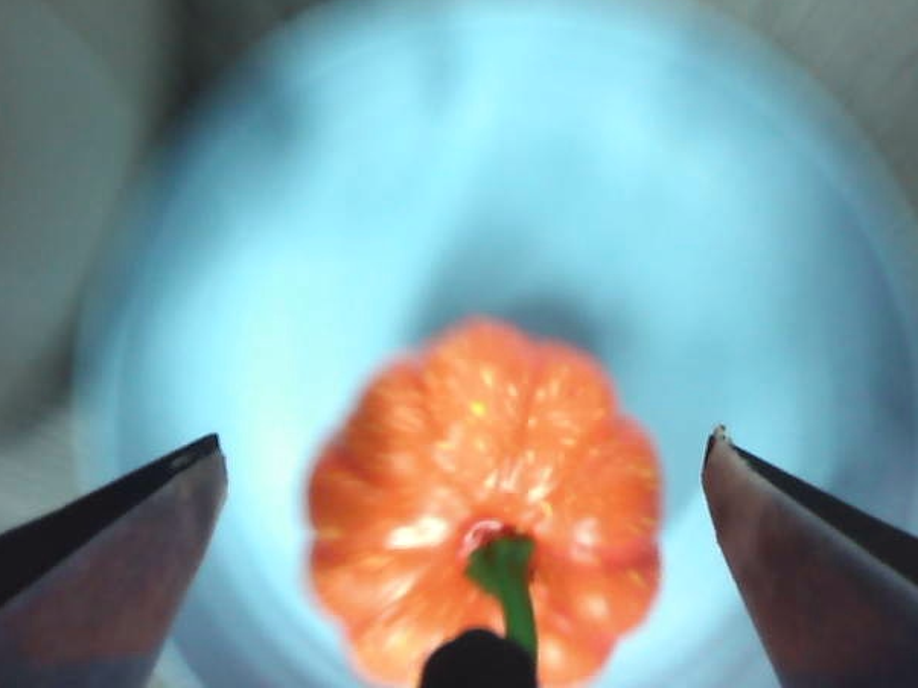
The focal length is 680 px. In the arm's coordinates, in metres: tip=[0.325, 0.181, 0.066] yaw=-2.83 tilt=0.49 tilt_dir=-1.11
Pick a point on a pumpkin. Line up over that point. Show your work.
Pumpkin: pixel (484, 500)
Where the gripper would land: (466, 453)
Gap right in the picture: about 0.004 m
Gap up in the picture: about -0.009 m
Picture right, in the arm's axes = (cos(yaw), sin(yaw)) = (cos(-2.83), sin(-2.83)) = (-0.952, -0.307)
Picture up, in the arm's axes = (-sin(yaw), cos(yaw)) = (0.307, -0.952)
Move = gap right * picture right + gap up * picture up = 0.004 * (-0.952, -0.307) + (-0.009) * (0.307, -0.952) = (-0.007, 0.007) m
Target = tip + move = (0.325, 0.181) + (-0.007, 0.007) = (0.318, 0.188) m
Length of the move = sqrt((-0.007)^2 + 0.007^2) = 0.010 m
Already lined up (within 0.02 m)? 0.010 < 0.02, so yes
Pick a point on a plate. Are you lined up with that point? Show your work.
Plate: pixel (577, 230)
Where the gripper would land: (466, 453)
Gap right in the picture: about 0.027 m
Gap up in the picture: about 0.057 m
Picture right, in the arm's axes = (cos(yaw), sin(yaw)) = (cos(-2.83), sin(-2.83)) = (-0.952, -0.307)
Picture up, in the arm's axes = (-sin(yaw), cos(yaw)) = (0.307, -0.952)
Move = gap right * picture right + gap up * picture up = 0.027 * (-0.952, -0.307) + 0.057 * (0.307, -0.952) = (-0.008, -0.063) m
Target = tip + move = (0.325, 0.181) + (-0.008, -0.063) = (0.317, 0.118) m
Length of the move = sqrt((-0.008)^2 + (-0.063)^2) = 0.064 m
Lined up (within 0.02 m)? 0.064 >= 0.02, so no
